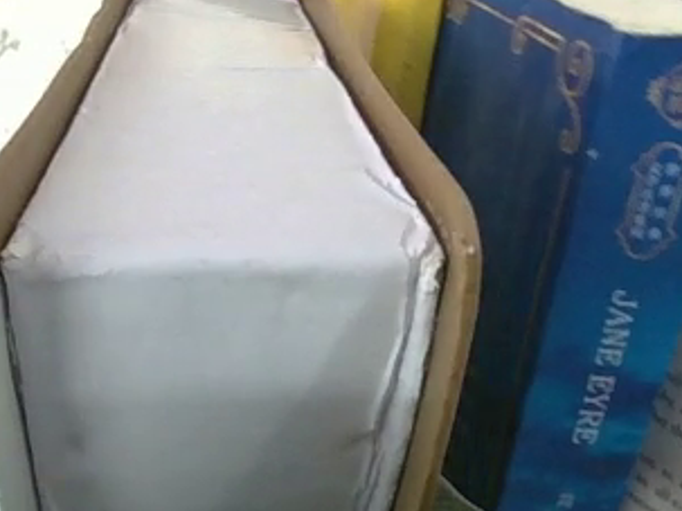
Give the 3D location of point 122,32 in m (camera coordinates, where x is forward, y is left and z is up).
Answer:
(0.140, 0.031, 0.032)

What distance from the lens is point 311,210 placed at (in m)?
0.084

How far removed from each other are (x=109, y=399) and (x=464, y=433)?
0.124 metres

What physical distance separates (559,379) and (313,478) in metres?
0.093

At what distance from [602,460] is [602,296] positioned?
0.032 meters

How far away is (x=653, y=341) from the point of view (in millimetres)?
165

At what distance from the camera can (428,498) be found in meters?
0.086

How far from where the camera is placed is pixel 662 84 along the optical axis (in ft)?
0.488

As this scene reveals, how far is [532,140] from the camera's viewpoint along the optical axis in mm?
171

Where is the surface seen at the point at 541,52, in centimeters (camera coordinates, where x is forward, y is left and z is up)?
(17.0, -3.3, 3.4)

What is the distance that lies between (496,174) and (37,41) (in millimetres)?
411

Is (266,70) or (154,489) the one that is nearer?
(154,489)

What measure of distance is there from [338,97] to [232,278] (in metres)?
0.044

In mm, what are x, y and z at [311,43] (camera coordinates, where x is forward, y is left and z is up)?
(138, 4, 29)

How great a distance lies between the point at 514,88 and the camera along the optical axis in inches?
7.08

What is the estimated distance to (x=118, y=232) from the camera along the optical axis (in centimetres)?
7.8

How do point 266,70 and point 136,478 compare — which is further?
point 266,70

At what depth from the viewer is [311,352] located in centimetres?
7.9

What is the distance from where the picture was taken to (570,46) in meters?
0.160

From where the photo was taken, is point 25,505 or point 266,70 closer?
point 25,505

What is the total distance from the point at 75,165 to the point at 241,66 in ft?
0.133
